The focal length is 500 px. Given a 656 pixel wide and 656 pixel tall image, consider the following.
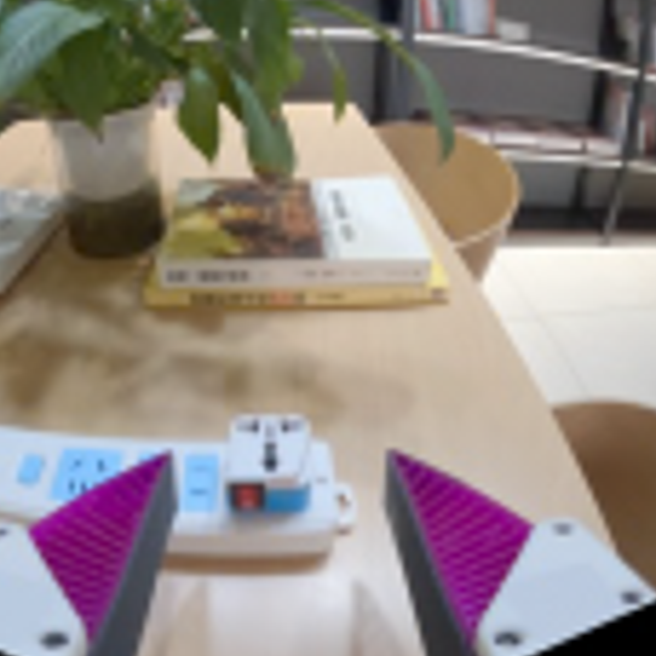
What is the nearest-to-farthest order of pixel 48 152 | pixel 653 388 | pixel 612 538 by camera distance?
pixel 612 538
pixel 48 152
pixel 653 388

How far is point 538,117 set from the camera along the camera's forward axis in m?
1.972

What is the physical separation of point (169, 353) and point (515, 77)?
6.852 ft

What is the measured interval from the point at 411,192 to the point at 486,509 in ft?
1.596

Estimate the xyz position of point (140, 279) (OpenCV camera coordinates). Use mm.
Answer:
(-155, -39, 399)

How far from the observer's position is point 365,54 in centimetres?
175.1

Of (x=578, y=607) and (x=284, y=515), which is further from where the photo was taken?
(x=284, y=515)

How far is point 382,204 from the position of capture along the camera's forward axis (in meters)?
0.432

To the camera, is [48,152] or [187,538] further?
[48,152]

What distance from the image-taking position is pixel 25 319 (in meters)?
0.345

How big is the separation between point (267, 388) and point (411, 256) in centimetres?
14.6

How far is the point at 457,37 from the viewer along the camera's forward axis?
1481mm

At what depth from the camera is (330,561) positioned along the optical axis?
0.224 metres

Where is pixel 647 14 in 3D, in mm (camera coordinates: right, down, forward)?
(1351, -1174, 1400)

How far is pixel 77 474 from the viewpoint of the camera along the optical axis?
0.215m

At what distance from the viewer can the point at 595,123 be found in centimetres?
200.3

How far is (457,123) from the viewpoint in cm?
176.0

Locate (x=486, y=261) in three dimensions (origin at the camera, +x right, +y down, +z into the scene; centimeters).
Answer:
(20.4, -8.0, 62.0)

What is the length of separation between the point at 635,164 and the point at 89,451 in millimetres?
2311

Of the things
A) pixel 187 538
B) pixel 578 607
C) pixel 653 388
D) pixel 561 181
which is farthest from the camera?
pixel 561 181

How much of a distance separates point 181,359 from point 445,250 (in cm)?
26.4

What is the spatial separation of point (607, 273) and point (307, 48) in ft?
4.940

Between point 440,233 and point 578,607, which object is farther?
point 440,233
